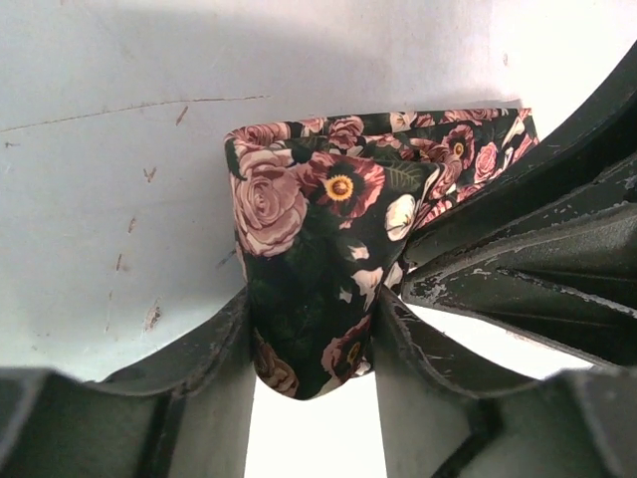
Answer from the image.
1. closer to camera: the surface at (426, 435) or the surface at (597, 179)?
surface at (426, 435)
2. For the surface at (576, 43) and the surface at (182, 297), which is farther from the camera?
surface at (576, 43)
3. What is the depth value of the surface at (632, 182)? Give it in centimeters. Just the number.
10.4
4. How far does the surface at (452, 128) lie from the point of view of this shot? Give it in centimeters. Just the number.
19.0
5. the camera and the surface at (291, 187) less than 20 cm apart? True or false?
True
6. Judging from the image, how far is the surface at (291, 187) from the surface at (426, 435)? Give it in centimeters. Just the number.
5.8
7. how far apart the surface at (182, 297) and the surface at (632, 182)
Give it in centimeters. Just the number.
13.1
